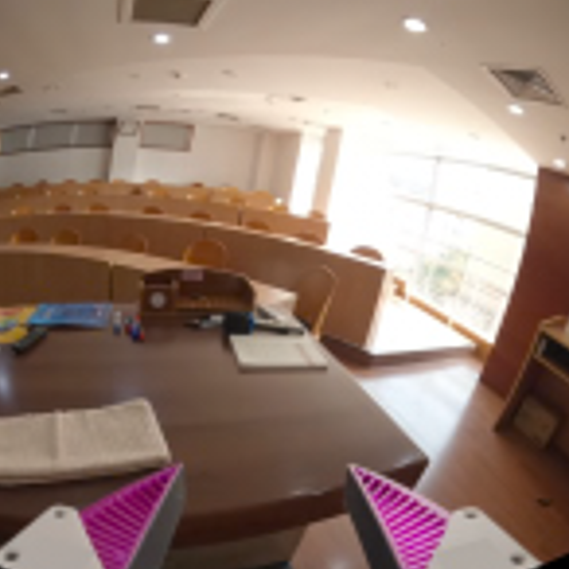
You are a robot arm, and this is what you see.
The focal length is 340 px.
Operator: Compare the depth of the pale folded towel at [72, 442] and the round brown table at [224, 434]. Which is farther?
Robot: round brown table
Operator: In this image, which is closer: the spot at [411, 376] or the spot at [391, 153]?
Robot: spot at [411, 376]
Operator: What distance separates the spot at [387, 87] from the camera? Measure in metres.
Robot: 2.60
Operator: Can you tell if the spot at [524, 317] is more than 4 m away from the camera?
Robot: No
